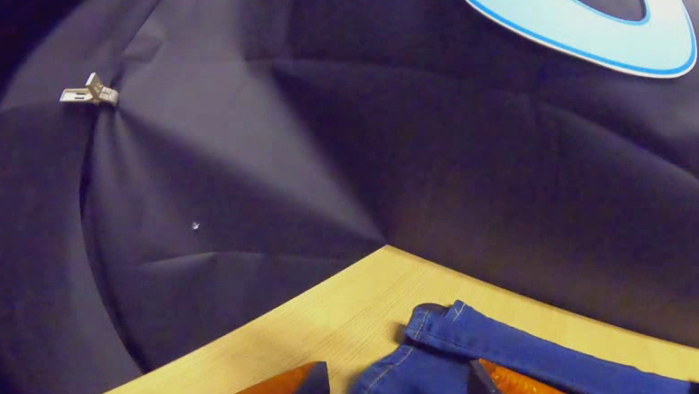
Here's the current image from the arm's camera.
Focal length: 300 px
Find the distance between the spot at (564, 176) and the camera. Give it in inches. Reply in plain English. From the viewpoint of this photo, the spot at (564, 176) is 9.5 inches away.
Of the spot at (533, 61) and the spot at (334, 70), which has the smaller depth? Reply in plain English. Looking at the spot at (533, 61) and the spot at (334, 70), the camera sits closer to the spot at (533, 61).
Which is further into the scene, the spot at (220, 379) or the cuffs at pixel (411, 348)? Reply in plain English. Of the spot at (220, 379) and the cuffs at pixel (411, 348), the one farther from the camera is the cuffs at pixel (411, 348).
